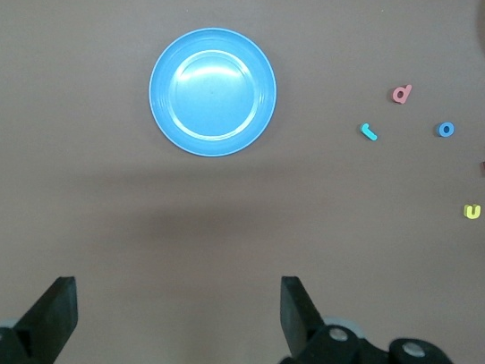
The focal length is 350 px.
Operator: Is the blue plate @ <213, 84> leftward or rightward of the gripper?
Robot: right
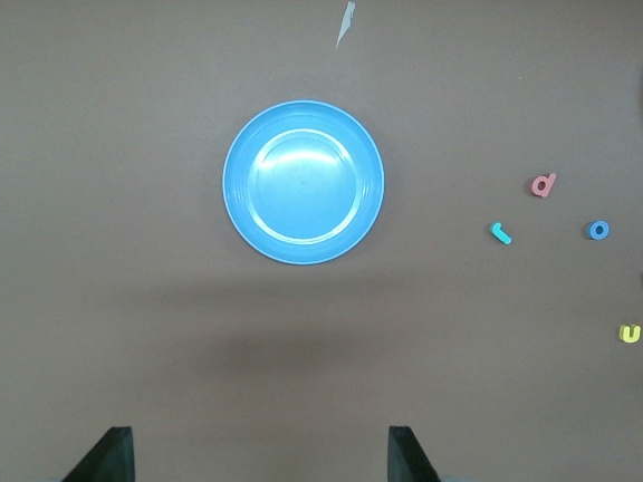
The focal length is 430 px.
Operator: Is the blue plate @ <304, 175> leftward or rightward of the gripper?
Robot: right
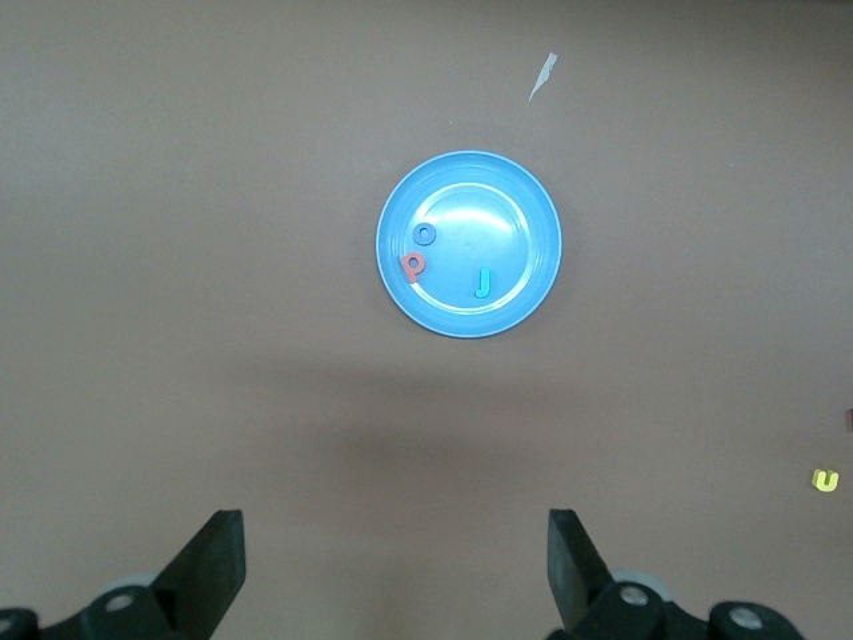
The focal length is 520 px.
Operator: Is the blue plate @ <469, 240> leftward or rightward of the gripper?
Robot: right
